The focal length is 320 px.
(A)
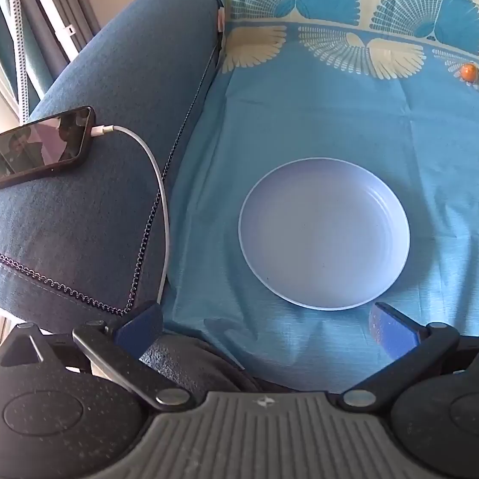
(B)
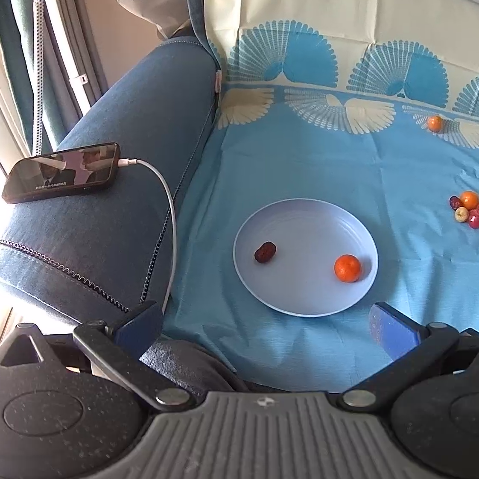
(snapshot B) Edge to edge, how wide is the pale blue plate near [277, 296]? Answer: About 20.1 cm across.
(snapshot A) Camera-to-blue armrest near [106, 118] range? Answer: Its depth is about 29.4 cm.
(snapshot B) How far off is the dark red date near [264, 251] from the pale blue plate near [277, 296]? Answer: Straight line: 6.7 cm.
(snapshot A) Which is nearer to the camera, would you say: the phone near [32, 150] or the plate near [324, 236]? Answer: The closer one is the phone.
